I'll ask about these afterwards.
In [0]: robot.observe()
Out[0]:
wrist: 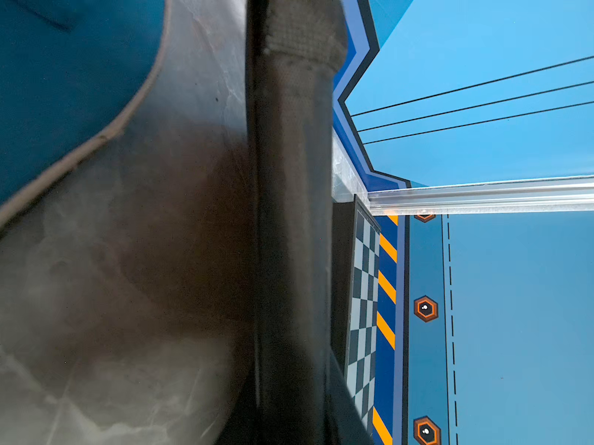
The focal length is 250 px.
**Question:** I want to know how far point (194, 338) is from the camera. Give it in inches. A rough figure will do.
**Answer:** The camera is 6 inches from point (194, 338).

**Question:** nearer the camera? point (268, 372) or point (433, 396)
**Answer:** Point (268, 372) is nearer.

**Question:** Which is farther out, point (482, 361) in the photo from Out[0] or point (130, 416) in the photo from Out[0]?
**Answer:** My answer is point (482, 361) in the photo from Out[0].

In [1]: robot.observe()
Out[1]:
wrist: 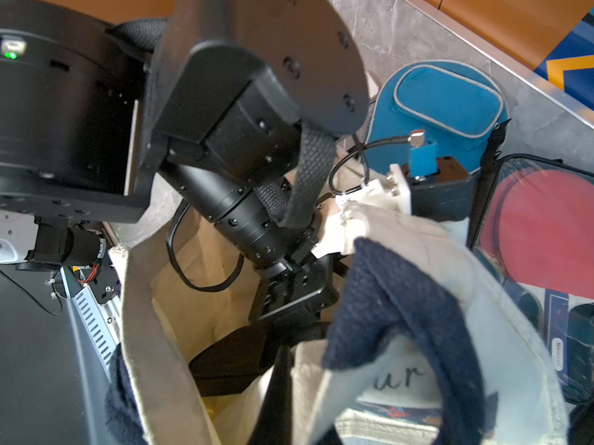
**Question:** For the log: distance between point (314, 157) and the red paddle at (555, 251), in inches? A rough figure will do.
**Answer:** The distance is about 17 inches.

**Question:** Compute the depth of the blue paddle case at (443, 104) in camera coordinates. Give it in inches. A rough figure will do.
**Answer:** About 15 inches from the camera.

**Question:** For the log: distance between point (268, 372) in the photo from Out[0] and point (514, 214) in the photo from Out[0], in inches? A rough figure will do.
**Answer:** Around 24 inches, point to point.

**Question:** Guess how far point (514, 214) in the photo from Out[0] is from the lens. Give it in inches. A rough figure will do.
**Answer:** That's 19 inches.

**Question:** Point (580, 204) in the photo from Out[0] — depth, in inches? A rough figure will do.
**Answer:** Maybe 18 inches.

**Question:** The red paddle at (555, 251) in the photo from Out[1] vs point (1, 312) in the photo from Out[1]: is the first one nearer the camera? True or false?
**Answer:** True.

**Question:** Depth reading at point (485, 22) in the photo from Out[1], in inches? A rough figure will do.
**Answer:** Looks like 18 inches.

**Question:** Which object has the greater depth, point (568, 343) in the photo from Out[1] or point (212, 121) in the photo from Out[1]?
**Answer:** Farther: point (568, 343) in the photo from Out[1]

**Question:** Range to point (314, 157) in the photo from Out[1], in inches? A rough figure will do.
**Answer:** Its depth is about 4 inches.

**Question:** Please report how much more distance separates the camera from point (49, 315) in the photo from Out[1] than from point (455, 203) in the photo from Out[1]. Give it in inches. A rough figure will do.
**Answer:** Roughly 13 inches.

